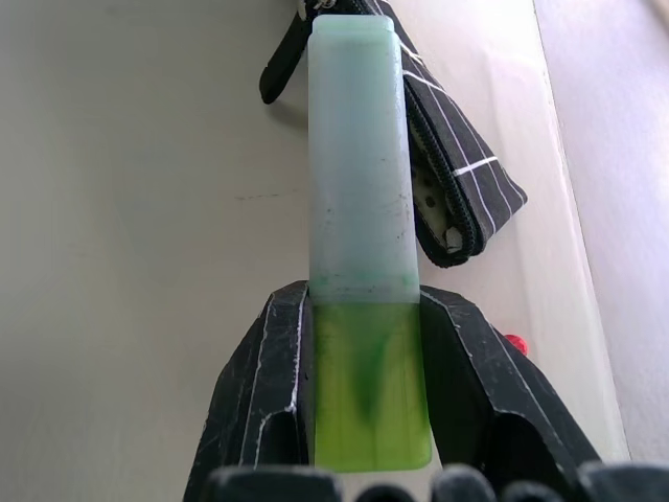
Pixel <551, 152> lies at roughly 27 centimeters from the camera.
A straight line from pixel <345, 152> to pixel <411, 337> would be 4 centimeters long.
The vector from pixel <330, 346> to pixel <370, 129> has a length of 5 centimeters.
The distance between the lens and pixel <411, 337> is 9 centimeters.
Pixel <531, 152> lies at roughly 26 centimeters from the camera.
